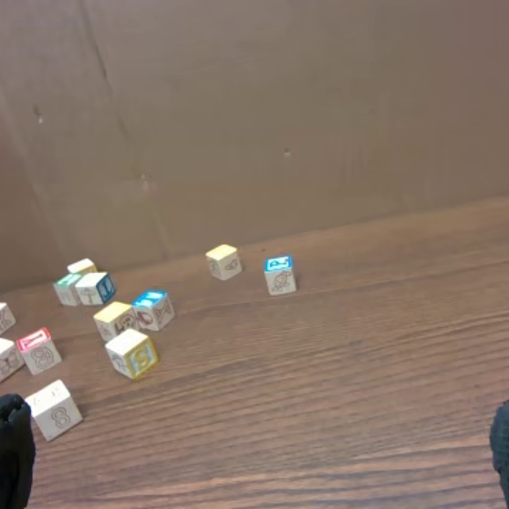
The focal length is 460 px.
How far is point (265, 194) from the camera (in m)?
0.61
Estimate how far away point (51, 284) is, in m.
0.66
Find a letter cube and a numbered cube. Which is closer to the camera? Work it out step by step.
Letter cube: at (37, 347), depth ≈ 45.1 cm
Numbered cube: at (130, 351), depth ≈ 40.7 cm
Depths: 40.7 < 45.1
Closer: numbered cube
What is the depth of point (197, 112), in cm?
56.1
